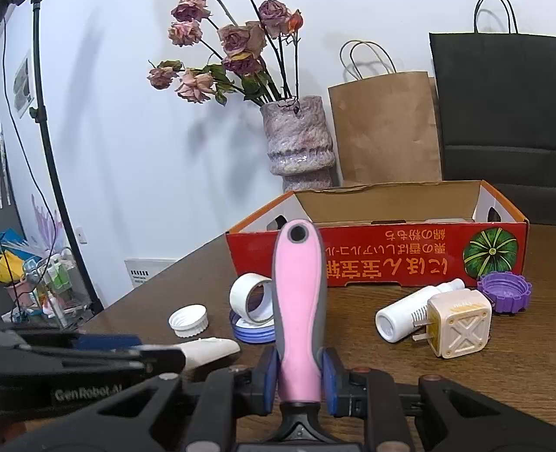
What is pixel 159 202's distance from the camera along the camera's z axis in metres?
1.05

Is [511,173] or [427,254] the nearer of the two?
[427,254]

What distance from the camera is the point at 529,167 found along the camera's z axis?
40.5cm

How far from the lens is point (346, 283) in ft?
1.12

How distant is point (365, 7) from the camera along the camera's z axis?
555mm

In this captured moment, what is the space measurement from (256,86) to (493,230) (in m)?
0.52

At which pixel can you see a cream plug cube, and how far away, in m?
[460, 328], 0.194 m

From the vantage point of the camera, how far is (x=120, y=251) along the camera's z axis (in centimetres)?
128.6

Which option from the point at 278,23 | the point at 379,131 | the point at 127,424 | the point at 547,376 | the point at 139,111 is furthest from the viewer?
the point at 139,111

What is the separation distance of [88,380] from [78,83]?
144.3cm

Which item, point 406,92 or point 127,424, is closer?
point 127,424

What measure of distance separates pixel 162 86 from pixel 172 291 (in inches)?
20.16

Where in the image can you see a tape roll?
(251, 299)

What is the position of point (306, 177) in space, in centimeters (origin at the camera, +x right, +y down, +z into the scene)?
(5.4, -9.5, 63.1)

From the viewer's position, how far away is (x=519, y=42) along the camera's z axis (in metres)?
0.35

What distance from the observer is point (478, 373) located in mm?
178

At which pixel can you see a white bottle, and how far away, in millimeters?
(408, 312), 233 millimeters

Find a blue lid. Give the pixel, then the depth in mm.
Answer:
[251,334], 276 mm

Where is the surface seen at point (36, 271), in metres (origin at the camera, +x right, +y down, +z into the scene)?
(-1.405, 0.190, 1.479)

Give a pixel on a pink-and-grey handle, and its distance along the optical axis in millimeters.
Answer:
[299, 308], 151 millimeters

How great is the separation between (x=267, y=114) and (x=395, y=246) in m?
0.41

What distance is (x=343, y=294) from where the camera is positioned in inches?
13.01

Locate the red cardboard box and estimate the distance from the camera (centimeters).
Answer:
(386, 256), 31.2 centimeters
